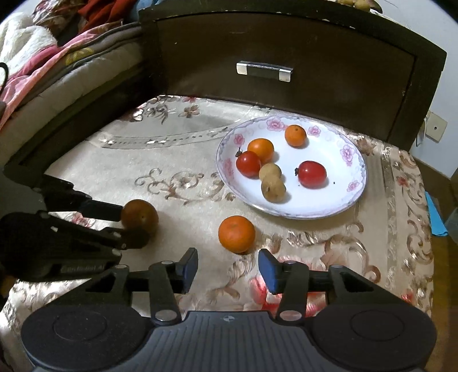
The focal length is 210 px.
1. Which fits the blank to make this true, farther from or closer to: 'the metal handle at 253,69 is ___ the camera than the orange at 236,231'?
farther from
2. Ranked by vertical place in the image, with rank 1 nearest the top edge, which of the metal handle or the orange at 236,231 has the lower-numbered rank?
the metal handle
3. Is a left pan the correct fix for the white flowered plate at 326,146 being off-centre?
no
